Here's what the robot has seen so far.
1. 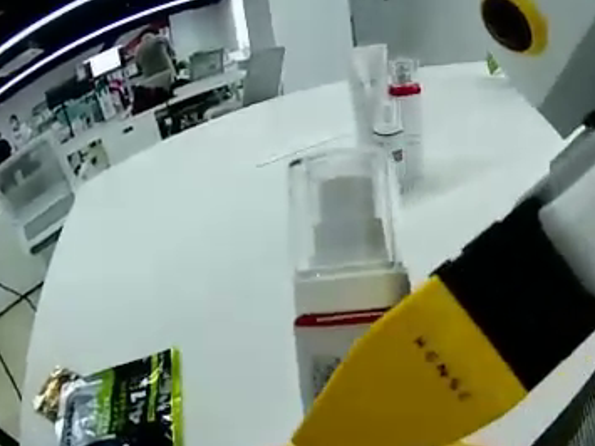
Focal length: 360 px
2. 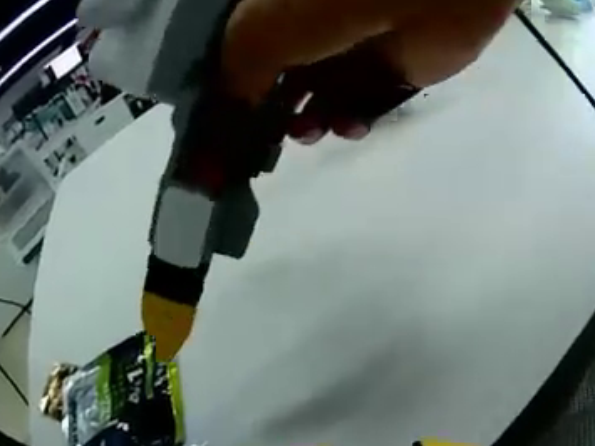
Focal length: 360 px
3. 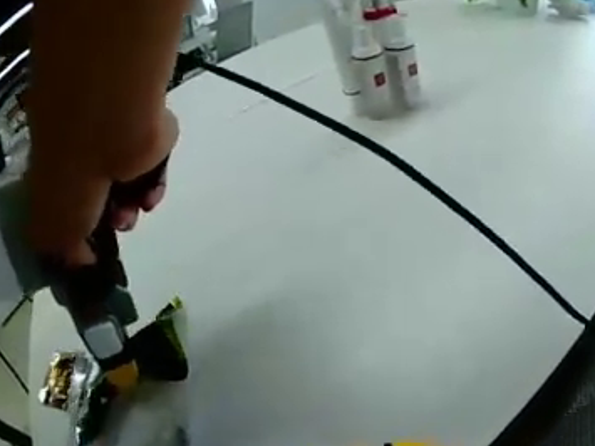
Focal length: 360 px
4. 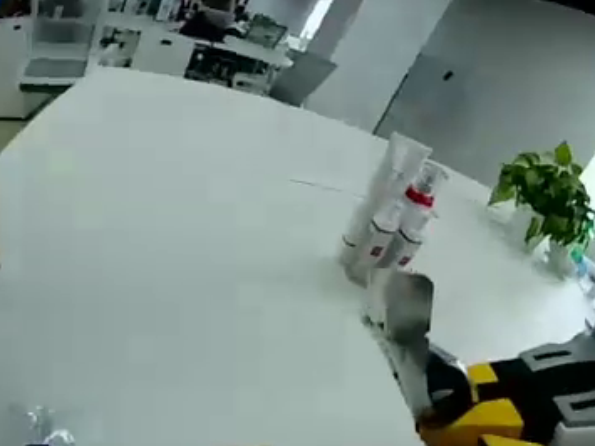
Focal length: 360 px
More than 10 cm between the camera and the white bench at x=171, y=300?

yes

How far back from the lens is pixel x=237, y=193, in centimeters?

approx. 52 cm

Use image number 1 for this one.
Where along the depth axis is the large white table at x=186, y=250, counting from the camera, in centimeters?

approx. 44 cm

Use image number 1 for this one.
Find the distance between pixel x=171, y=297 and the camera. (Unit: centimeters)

approx. 37 cm

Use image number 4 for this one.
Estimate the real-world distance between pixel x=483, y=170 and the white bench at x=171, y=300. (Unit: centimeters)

approx. 292 cm

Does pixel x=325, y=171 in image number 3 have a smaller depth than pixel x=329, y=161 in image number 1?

no

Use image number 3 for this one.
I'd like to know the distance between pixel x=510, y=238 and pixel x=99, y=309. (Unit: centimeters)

approx. 27 cm

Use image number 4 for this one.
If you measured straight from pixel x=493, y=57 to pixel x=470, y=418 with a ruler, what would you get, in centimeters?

approx. 350 cm

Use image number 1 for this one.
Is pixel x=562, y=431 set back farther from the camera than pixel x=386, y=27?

no

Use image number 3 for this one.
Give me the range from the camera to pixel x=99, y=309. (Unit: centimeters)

approx. 18 cm

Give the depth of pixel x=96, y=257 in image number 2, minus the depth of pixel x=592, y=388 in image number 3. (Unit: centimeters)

31 cm

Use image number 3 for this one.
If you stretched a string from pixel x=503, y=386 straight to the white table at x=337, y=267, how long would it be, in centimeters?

approx. 14 cm

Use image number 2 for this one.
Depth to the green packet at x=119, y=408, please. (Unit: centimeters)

approx. 23 cm

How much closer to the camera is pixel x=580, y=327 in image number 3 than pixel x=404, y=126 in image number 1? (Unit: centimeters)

25 cm

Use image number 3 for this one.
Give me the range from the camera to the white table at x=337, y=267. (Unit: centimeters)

approx. 26 cm

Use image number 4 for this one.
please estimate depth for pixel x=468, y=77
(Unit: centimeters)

approx. 291 cm

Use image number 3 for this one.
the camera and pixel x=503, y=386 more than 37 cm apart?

no

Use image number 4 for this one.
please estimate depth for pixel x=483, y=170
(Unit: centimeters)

approx. 266 cm

